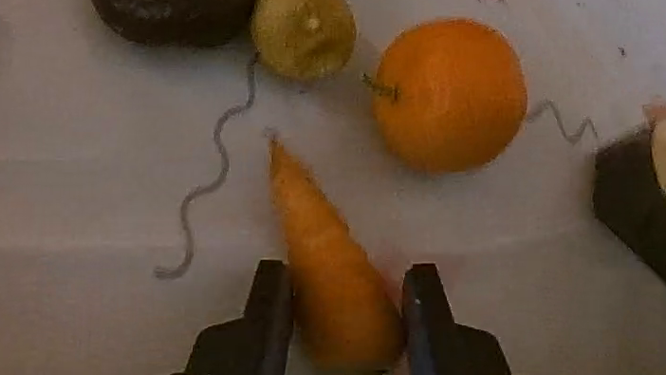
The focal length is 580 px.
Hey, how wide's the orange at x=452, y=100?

It's about 3.7 centimetres across.

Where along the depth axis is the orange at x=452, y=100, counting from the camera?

Depth: 12.9 centimetres.

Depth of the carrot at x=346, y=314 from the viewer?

About 11.1 centimetres.

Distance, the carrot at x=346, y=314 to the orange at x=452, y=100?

About 5.2 centimetres apart.

